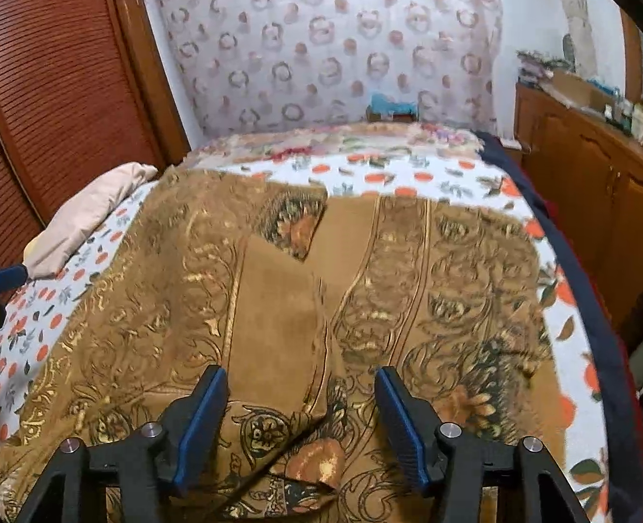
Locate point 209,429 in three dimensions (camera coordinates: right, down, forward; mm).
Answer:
(-35, 52, 79)

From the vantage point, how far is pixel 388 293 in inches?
6.18

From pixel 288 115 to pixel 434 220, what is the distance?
1.986 meters

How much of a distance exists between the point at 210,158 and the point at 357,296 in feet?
3.970

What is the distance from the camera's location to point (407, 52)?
1.472 m

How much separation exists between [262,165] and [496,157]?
0.952m

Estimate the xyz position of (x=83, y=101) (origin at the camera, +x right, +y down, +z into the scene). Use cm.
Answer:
(-85.4, -63.7, 72.7)

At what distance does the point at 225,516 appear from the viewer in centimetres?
8.0

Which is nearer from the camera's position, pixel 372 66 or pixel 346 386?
pixel 346 386

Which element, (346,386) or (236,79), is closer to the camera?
(346,386)

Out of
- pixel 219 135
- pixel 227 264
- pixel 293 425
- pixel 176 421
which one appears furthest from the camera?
pixel 219 135

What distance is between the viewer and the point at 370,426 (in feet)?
0.343

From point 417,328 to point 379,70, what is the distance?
6.401 feet

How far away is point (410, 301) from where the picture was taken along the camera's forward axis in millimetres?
150

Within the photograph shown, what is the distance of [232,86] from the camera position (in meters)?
1.782

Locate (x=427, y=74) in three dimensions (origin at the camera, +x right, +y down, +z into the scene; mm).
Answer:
(674, -1191, 1533)

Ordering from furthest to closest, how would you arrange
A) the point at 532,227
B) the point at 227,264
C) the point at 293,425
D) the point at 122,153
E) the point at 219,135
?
the point at 219,135, the point at 122,153, the point at 532,227, the point at 227,264, the point at 293,425

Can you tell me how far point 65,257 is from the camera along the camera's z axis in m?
0.283

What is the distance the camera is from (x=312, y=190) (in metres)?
0.234

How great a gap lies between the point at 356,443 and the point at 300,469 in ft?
0.078

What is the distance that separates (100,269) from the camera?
0.253 metres

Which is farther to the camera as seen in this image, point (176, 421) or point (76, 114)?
point (76, 114)

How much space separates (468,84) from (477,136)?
736 millimetres
